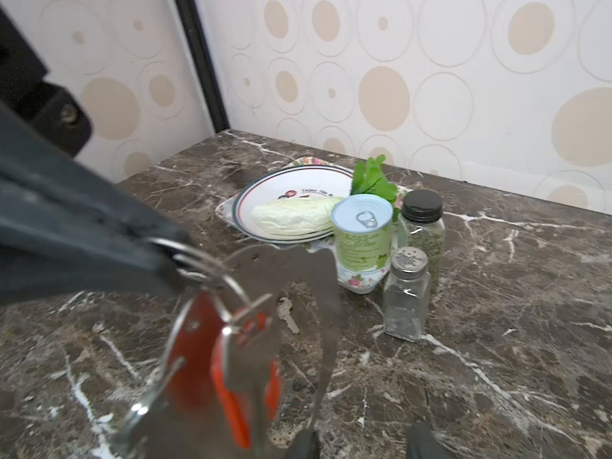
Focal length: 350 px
The camera is separated from the point at (519, 456) by 9.4 inches.
Looking at the point at (501, 39) and the point at (108, 399), the one further back is the point at (501, 39).
Looking through the camera, the point at (26, 384) is about 15.1 inches away.
Along the camera's viewing axis, the point at (23, 210) is 3.0 inches out.
The nearer to the camera, of the point at (71, 41) and the point at (510, 290), is the point at (510, 290).
